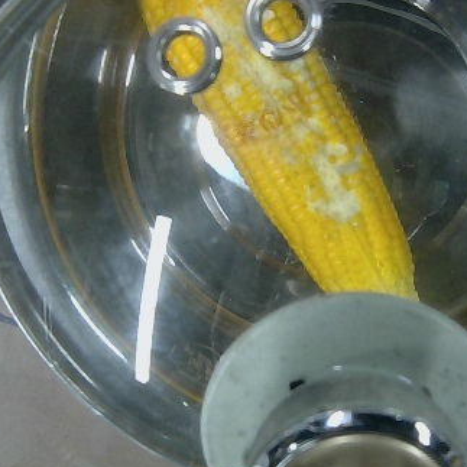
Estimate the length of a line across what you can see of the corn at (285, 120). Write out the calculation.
True size ≈ 4.6 cm
Opposite edges: (228, 153), (337, 91)
Size in pixels = sqrt((337 - 228)^2 + (153 - 91)^2) = 125 px
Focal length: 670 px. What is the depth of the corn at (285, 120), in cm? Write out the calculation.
Distance = focal length * true size / size in pixels = 670 * 4.6 / 125 = 24.7 cm
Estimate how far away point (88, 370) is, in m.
0.25
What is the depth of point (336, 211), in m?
0.25
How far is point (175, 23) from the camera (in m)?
0.23
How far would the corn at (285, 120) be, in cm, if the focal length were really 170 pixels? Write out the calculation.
Distance = focal length * true size / size in pixels = 170 * 4.6 / 125 = 6.3 cm
